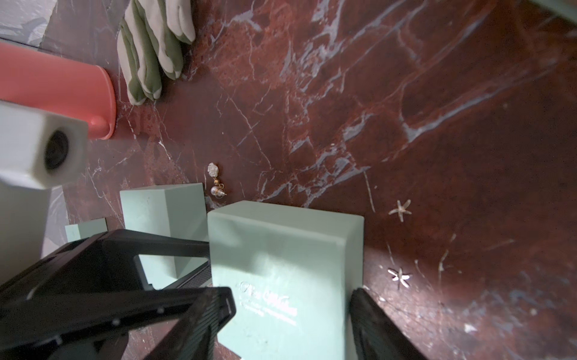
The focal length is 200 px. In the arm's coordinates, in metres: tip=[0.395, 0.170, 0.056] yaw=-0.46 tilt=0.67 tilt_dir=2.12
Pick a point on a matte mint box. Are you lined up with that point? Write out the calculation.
Matte mint box: pixel (280, 249)
Going straight down, the gripper lands at: (293, 286)
Gap right in the picture ~ -0.008 m
Gap up in the picture ~ 0.017 m
Picture right, in the arm's axes = (cos(yaw), sin(yaw)) = (cos(-0.46), sin(-0.46)) = (0.896, -0.444)
Picture up, in the arm's axes = (-sin(yaw), cos(yaw)) = (0.444, 0.896)
Move = gap right * picture right + gap up * picture up = -0.008 * (0.896, -0.444) + 0.017 * (0.444, 0.896) = (0.000, 0.019) m
New position = tip + move = (0.395, 0.170) + (0.000, 0.019) = (0.395, 0.189) m
Length of the move = sqrt(0.000**2 + 0.019**2) = 0.019 m
Lined up (within 0.02 m)? 0.019 < 0.02, so yes
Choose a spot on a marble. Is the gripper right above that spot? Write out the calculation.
Marble: pixel (436, 94)
Going straight down, the gripper lands at: (293, 286)
Gap right in the picture ~ 0.053 m
Gap up in the picture ~ 0.087 m
Picture right, in the arm's axes = (cos(yaw), sin(yaw)) = (cos(-0.46), sin(-0.46)) = (0.896, -0.444)
Picture up, in the arm's axes = (-sin(yaw), cos(yaw)) = (0.444, 0.896)
Move = gap right * picture right + gap up * picture up = 0.053 * (0.896, -0.444) + 0.087 * (0.444, 0.896) = (0.086, 0.054) m
New position = tip + move = (0.395, 0.170) + (0.086, 0.054) = (0.481, 0.224) m
Length of the move = sqrt(0.086**2 + 0.054**2) = 0.102 m
Lined up (within 0.02 m)? 0.102 >= 0.02, so no
